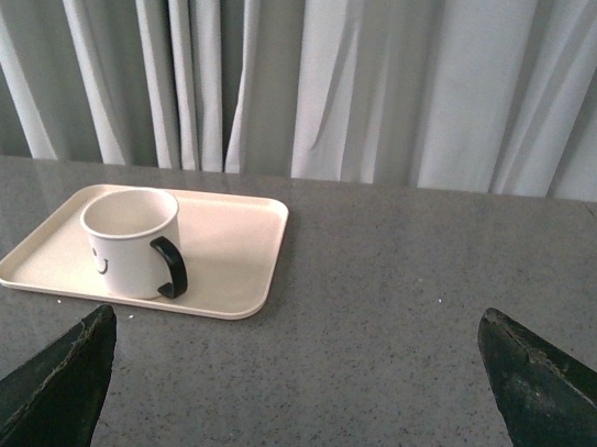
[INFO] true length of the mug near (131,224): 11.5 centimetres
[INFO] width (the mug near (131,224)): 8.2 centimetres
